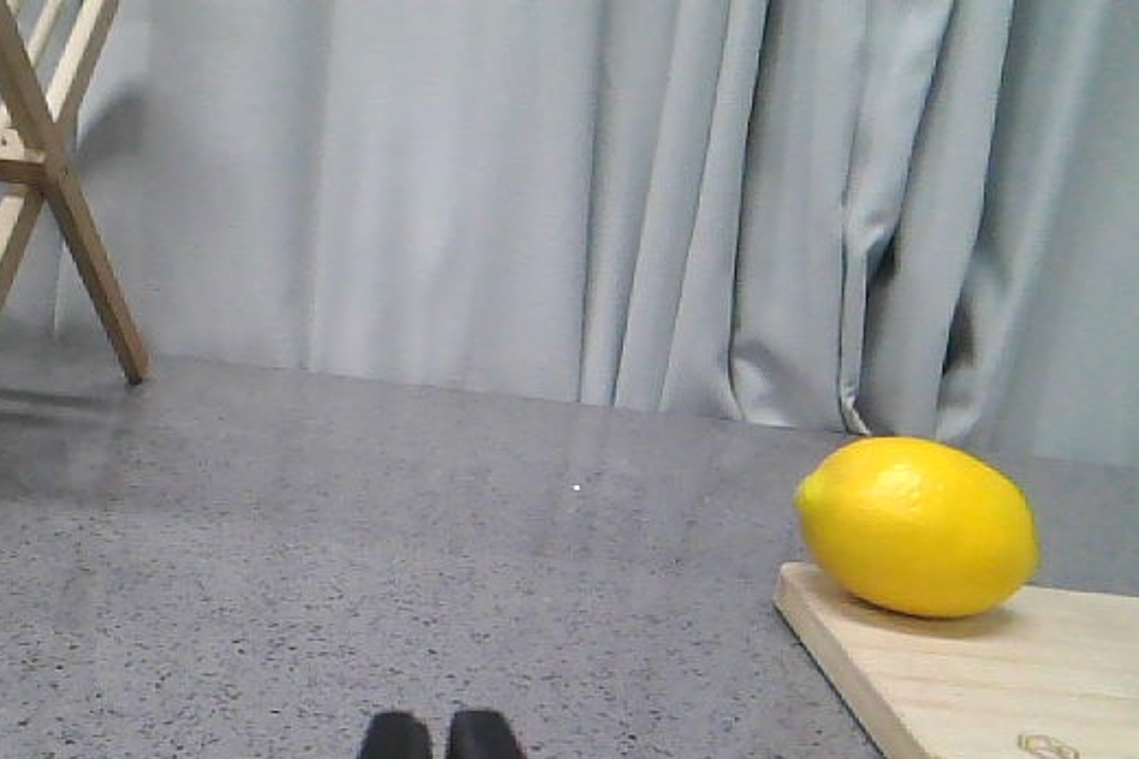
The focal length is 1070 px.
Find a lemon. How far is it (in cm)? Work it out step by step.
Location: (908, 519)
Endpoints: (917, 438), (917, 613)
Size in the image = 613 − 438 = 175 px
Real size ≈ 6.4 cm
Distance from the camera = focal length × real size / size in the image = 1070 × 6.4 / 175 = 39.1 cm
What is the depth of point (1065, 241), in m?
0.761
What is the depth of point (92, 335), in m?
0.768
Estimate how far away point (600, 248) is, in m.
0.756
